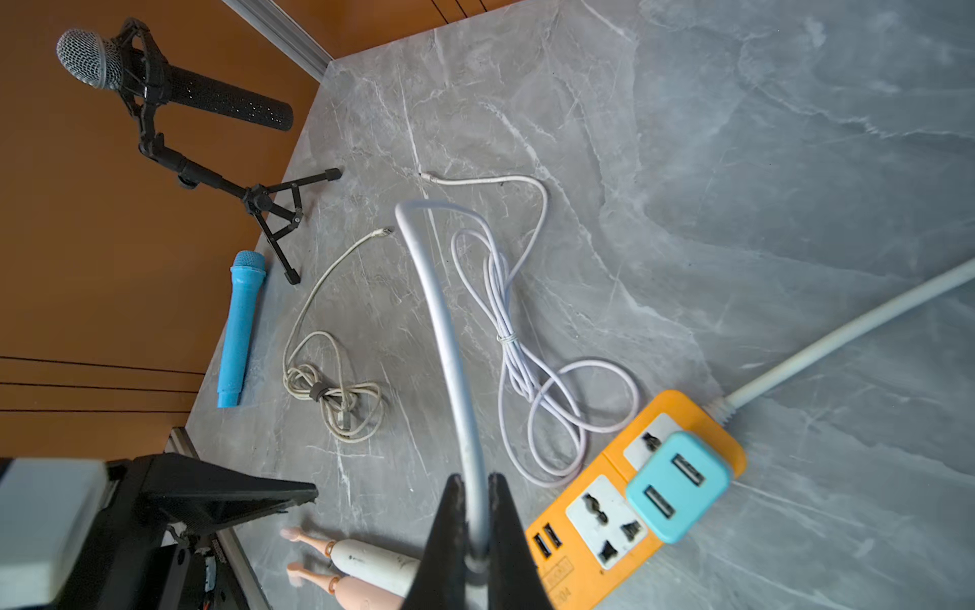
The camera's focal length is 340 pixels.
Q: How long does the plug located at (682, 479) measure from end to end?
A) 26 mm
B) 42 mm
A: B
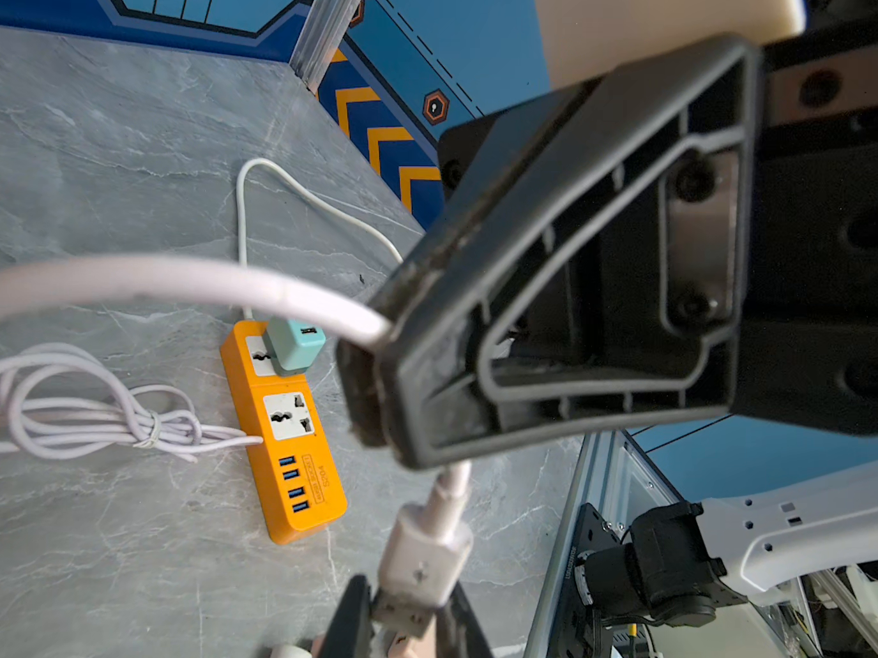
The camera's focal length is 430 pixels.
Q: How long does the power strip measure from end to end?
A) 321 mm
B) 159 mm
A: B
